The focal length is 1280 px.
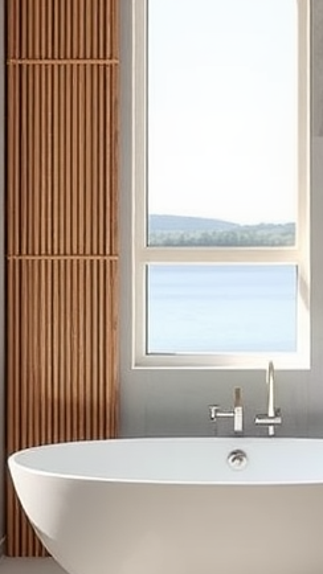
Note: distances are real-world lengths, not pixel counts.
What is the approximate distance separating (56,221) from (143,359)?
691 millimetres

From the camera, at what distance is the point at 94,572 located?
426 centimetres

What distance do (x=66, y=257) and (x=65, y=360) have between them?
427 millimetres

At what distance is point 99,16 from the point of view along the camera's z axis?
5.25m

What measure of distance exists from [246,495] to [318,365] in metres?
1.40

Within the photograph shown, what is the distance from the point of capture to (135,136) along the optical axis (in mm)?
5386

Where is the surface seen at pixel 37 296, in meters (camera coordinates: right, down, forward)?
(-0.51, 0.04, 5.32)

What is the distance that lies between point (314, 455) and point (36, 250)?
4.63 ft

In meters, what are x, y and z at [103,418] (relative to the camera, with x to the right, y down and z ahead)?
(-0.24, 0.55, 5.33)

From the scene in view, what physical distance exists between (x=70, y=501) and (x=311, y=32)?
2265 mm

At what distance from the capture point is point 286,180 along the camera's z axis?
5.40 m

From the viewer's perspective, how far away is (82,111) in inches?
208

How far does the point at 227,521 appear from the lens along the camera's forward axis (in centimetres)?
404

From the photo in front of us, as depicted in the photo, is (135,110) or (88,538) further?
(135,110)

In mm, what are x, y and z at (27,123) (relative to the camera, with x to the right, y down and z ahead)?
(-550, -671, 5287)

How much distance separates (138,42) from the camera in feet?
17.7

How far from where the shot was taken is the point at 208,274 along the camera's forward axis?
214 inches

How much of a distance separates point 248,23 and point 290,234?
915mm

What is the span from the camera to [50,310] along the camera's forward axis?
5.32m

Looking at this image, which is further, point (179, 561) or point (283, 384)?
point (283, 384)

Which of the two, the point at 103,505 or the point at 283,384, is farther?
the point at 283,384
